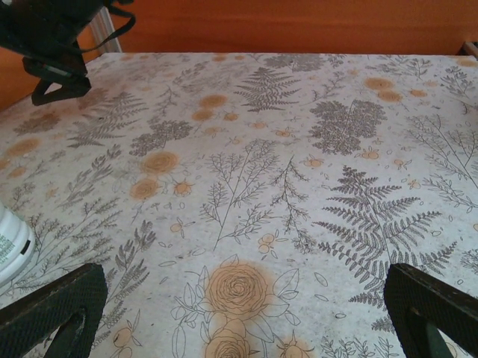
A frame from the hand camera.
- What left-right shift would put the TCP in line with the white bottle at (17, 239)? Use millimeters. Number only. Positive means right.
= -169
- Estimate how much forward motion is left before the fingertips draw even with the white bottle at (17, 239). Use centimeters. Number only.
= 10.0
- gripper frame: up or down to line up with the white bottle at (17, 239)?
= down
